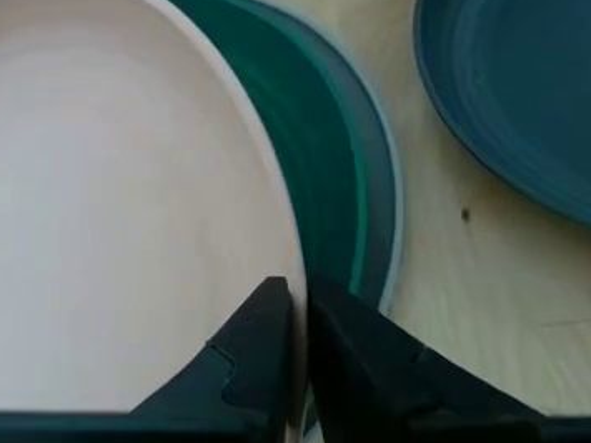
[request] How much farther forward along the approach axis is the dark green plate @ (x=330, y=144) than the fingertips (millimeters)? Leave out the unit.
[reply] 103
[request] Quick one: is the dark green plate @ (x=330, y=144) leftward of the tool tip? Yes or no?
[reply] No
